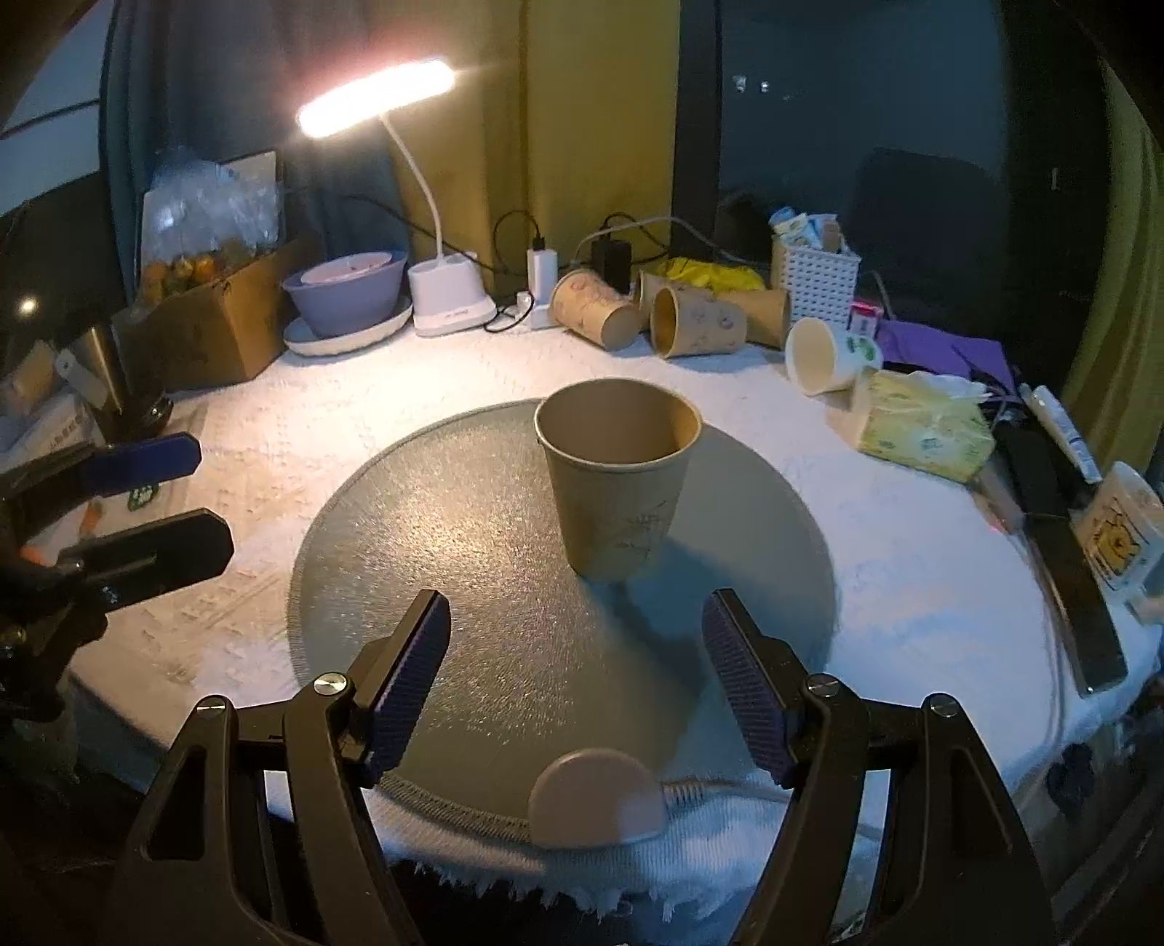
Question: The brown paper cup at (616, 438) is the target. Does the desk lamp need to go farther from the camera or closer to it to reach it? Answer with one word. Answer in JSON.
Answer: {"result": "closer"}

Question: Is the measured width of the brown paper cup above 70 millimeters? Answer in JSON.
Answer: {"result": false}

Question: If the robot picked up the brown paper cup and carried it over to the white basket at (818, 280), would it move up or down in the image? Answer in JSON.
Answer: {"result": "up"}

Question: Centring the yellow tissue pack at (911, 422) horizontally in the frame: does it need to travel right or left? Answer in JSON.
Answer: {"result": "left"}

